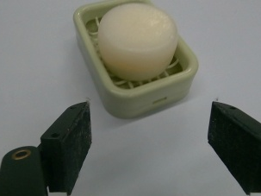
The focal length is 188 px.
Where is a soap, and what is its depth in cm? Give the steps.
Location: (137, 40)
Endpoints: (97, 42), (177, 42)
Size in the image = 177 - 97 = 80 px
Real size ≈ 6.5 cm
Depth = focal length × real size / size in the image = 188 × 6.5 / 80 = 15.3 cm
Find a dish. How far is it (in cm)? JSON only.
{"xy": [137, 92], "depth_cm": 14.0}
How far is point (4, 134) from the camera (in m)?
0.152
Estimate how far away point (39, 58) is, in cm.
19.5
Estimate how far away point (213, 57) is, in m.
0.207
